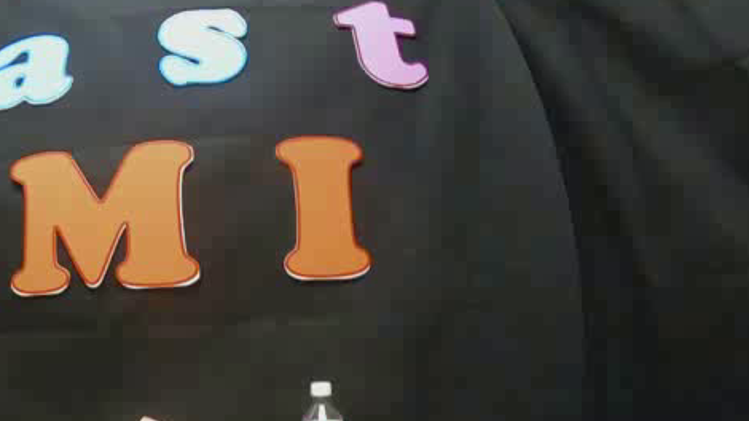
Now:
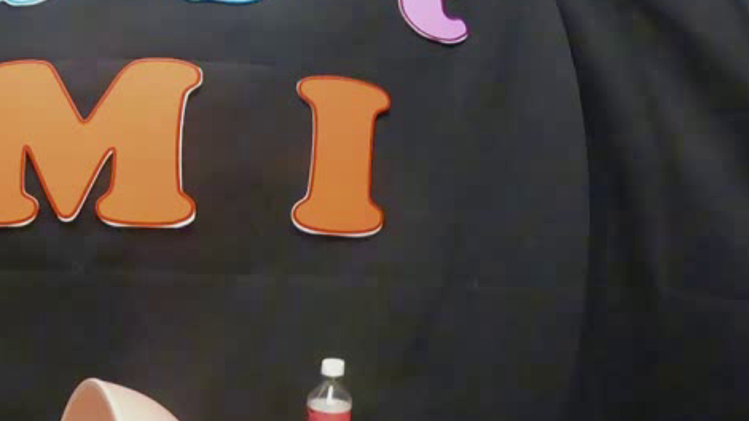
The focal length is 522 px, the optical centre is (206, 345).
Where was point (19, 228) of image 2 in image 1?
[55, 295]
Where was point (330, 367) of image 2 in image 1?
[318, 388]
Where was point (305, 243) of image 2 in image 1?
[299, 289]
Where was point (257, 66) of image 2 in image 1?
[239, 137]
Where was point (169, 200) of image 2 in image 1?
[177, 262]
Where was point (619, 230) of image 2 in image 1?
[603, 234]
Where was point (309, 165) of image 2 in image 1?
[295, 219]
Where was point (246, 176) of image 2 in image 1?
[240, 235]
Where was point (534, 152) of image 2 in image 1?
[508, 176]
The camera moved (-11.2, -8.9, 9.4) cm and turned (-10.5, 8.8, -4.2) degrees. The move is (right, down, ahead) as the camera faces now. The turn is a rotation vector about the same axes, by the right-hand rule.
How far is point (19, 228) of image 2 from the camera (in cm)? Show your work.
Same point in image 1: (55, 295)
Lens distortion: too large to triangulate
Depth by eye: about 73.3 cm
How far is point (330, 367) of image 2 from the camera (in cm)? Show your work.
Same point in image 1: (318, 388)
Lens distortion: small
Without the rotation = (318, 388) rotated by (10.5, -8.8, 4.2) degrees = (236, 297)
Disparity in x = 236 - 330 = -94 px
Pixels from centre = 236 - 206 = 30 px
Depth = (focal length * move right - pixels from centre * move ahead) / disparity = (522 * (-11.2) - 30 * 9.4) / (-94) = (-5846.4 - 282) / (-94) = -6128.4 / (-94) = 65.2 cm
